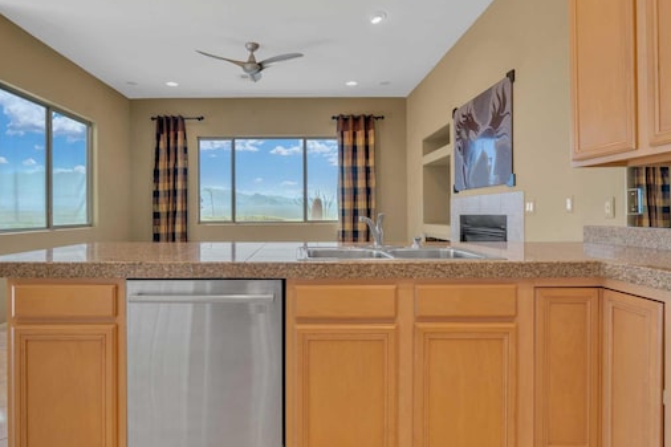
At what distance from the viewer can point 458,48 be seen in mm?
4401

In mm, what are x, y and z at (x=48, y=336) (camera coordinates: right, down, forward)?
(-1043, 409, 1455)

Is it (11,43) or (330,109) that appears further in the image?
(330,109)

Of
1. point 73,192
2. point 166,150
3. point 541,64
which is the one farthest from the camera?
point 166,150

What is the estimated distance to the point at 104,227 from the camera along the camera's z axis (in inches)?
221

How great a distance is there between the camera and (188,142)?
21.0 ft

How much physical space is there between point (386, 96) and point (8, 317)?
19.1ft

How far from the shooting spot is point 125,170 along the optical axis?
20.4 feet

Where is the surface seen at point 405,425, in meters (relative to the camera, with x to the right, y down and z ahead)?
(0.25, 0.74, 1.56)

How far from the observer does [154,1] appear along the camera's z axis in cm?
345

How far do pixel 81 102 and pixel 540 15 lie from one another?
196 inches

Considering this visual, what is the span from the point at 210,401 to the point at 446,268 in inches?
38.7

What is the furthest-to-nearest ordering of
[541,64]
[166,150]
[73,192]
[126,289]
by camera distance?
1. [166,150]
2. [73,192]
3. [541,64]
4. [126,289]

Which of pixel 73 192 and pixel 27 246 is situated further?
pixel 73 192

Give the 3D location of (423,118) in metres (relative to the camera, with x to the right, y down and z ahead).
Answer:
(1.16, -1.40, 5.71)

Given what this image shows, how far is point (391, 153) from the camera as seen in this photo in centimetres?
662

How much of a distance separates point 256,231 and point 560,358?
5.35m

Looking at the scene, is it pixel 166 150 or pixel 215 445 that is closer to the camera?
pixel 215 445

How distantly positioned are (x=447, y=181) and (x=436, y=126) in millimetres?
976

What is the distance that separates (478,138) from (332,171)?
306cm

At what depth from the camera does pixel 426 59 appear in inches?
194

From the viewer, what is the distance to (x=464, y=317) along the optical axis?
1547 millimetres

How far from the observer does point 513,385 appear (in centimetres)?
156
